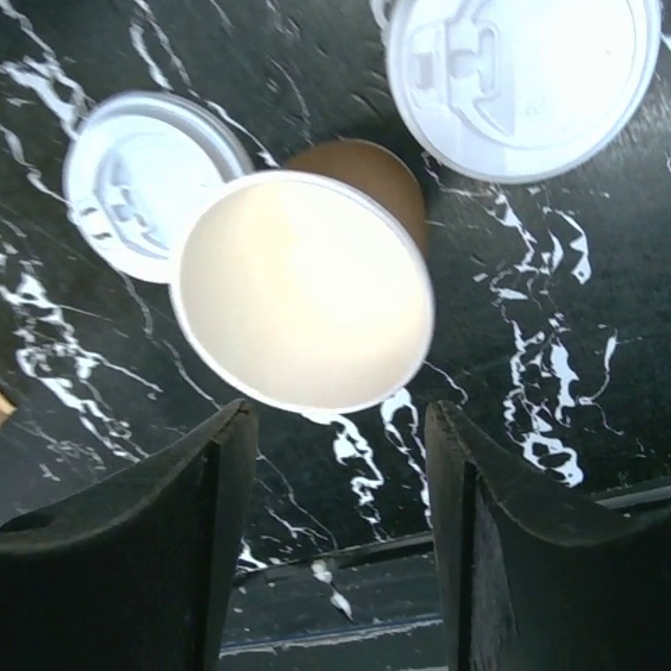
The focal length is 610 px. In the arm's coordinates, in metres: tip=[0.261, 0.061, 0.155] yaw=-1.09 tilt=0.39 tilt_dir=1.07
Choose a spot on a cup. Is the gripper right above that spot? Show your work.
Cup: pixel (299, 287)
Going straight down, the gripper lands at: (381, 304)
Offset right in the image ≈ -0.026 m
Offset up in the image ≈ 0.004 m
Image right, in the arm's axes = (cos(yaw), sin(yaw)) = (cos(-1.09), sin(-1.09)) = (0.462, -0.887)
Image up, in the arm's axes = (-sin(yaw), cos(yaw)) = (0.887, 0.462)
Move = offset right · image right + offset up · image up = -0.026 · (0.462, -0.887) + 0.004 · (0.887, 0.462) = (-0.008, 0.025) m
New position = tip + move = (0.261, 0.061) + (-0.008, 0.025) = (0.253, 0.086) m
Length of the move = √((-0.008)² + 0.025²) = 0.026 m
Lined up (within 0.02 m)? 0.026 ≥ 0.02, so no
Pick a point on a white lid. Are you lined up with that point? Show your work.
White lid: pixel (517, 73)
Going straight down, the gripper lands at: (381, 304)
Offset right in the image ≈ 0.036 m
Offset up in the image ≈ 0.064 m
Image right, in the arm's axes = (cos(yaw), sin(yaw)) = (cos(-1.09), sin(-1.09)) = (0.462, -0.887)
Image up, in the arm's axes = (-sin(yaw), cos(yaw)) = (0.887, 0.462)
Move = offset right · image right + offset up · image up = 0.036 · (0.462, -0.887) + 0.064 · (0.887, 0.462) = (0.073, -0.002) m
New position = tip + move = (0.261, 0.061) + (0.073, -0.002) = (0.334, 0.059) m
Length of the move = √(0.073² + (-0.002)²) = 0.073 m
Lined up (within 0.02 m)? 0.073 ≥ 0.02, so no
